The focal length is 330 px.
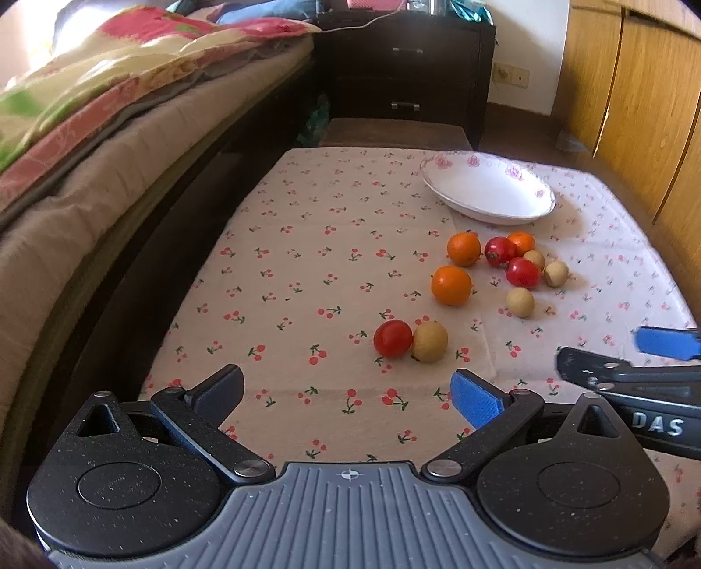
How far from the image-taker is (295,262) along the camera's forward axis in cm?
32.0

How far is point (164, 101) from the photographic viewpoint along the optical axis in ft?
0.948

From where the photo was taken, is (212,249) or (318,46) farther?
(318,46)

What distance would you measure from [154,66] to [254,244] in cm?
27.9

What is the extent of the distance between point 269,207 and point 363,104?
80.1cm

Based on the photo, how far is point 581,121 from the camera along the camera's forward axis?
3.093ft

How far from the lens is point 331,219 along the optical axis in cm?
37.1

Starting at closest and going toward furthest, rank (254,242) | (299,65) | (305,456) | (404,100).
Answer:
(305,456) → (254,242) → (299,65) → (404,100)

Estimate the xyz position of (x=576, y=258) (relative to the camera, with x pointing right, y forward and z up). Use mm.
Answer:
(273, 324, 45)

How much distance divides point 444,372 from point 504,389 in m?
0.051

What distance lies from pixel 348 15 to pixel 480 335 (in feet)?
3.317

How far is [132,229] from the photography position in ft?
0.887

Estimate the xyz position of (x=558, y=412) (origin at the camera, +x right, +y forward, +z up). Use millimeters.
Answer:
(63, 79, -35)

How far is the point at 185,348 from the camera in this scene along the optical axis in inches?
9.72

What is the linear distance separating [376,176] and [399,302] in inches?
9.59

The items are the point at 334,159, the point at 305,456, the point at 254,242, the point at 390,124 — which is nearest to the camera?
the point at 305,456

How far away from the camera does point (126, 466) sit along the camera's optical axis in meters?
0.051

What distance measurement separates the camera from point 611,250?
1.092 feet

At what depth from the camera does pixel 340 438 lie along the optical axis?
0.675 ft

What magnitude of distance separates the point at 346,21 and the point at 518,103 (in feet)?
2.984

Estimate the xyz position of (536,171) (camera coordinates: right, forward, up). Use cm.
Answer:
(32.3, 46.9, 21.4)

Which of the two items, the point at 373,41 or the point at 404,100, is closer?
the point at 373,41

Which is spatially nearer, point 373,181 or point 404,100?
point 373,181
